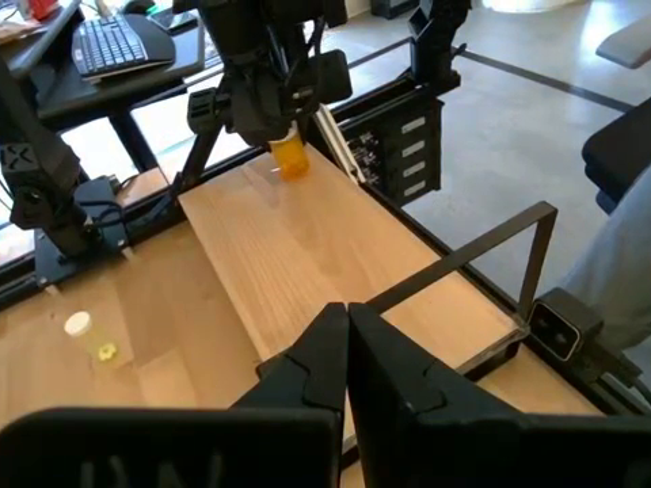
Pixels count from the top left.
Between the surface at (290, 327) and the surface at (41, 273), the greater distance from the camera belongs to the surface at (41, 273).
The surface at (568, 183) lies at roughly 1.727m from the camera.
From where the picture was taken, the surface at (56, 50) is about 1.050m away.
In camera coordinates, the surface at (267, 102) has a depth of 0.429m.
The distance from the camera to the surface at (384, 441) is 0.071m.
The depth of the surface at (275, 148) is 0.544m.
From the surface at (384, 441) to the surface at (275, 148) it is 0.502m.
